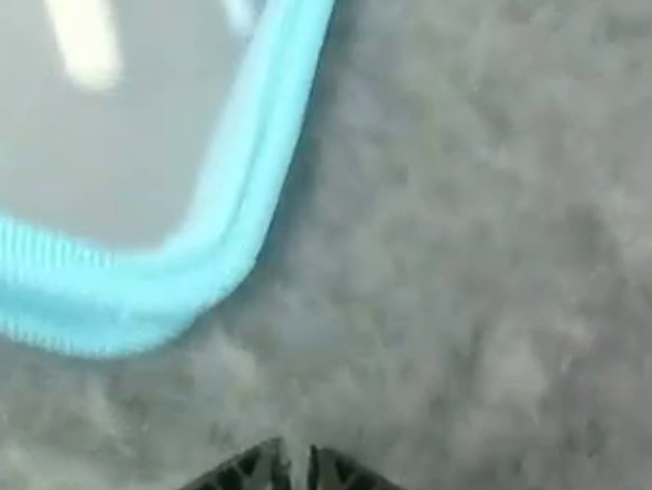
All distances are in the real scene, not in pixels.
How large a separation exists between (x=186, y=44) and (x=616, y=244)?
10.4 cm

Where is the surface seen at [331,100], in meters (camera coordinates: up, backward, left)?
(0.031, -0.191, -0.001)

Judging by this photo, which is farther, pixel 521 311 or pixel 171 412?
pixel 521 311

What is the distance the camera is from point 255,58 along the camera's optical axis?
0.607 feet

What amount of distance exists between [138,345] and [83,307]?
0.58 inches

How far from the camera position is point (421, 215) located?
18.5 cm

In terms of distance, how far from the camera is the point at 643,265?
19.2 centimetres

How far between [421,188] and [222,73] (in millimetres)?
49

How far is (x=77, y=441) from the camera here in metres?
0.154

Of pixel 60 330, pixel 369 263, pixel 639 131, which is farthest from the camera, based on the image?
pixel 639 131

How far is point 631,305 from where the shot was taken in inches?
7.39

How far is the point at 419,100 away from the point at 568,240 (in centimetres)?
4.6

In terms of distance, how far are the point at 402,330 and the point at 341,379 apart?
17 mm

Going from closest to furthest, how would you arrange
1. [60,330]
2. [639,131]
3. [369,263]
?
[60,330], [369,263], [639,131]

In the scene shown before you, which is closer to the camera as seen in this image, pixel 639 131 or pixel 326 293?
pixel 326 293

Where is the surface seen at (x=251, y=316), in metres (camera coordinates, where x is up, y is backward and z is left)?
(-0.014, -0.169, 0.015)

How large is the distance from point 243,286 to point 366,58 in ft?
0.203

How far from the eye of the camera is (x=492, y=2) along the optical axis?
0.211 meters

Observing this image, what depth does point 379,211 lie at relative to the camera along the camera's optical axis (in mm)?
184

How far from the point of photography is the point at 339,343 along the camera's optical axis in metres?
0.170

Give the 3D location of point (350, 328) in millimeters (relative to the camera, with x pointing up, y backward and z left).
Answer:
(-17, -172, -5)

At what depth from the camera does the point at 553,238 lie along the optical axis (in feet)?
0.623

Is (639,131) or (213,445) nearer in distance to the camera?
(213,445)
